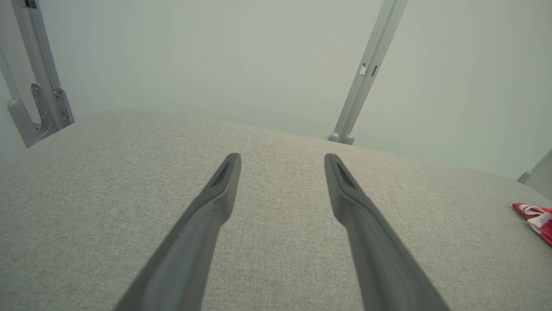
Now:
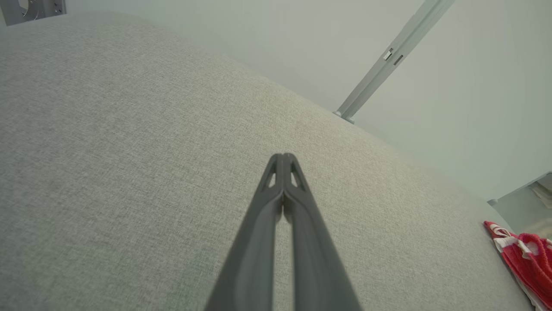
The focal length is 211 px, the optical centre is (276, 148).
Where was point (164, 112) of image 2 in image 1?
[160, 192]
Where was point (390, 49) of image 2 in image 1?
[362, 64]
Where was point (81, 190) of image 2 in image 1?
[97, 287]
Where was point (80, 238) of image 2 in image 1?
out of view
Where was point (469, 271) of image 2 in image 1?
[505, 266]
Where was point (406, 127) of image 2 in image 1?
[406, 127]
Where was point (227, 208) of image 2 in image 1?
[229, 271]
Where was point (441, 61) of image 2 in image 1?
[414, 59]
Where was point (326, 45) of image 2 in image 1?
[302, 78]
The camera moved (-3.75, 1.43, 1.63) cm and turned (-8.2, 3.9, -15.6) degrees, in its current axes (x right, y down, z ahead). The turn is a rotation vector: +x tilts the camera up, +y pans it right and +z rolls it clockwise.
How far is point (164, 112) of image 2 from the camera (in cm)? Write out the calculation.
Same point in image 1: (160, 192)
Lens distortion: small
With the camera's turn undone = (160, 192) rotated by (8.2, -3.9, 15.6) degrees = (138, 127)
Disparity in x = 138 − 164 = -26 px
Pixels from centre = 138 − 276 = -138 px
Depth = (focal length × move right − pixels from centre × move ahead) ÷ disparity = (211 × (-3.75) − (-138) × 1.63) ÷ (-26) = (-791.25 − (-224.94)) ÷ (-26) = -566.31 ÷ (-26) = 21.8 cm
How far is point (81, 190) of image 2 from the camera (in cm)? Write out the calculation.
Same point in image 1: (97, 287)
Lens distortion: too large to triangulate
Depth by eye ≈ 13.8 cm
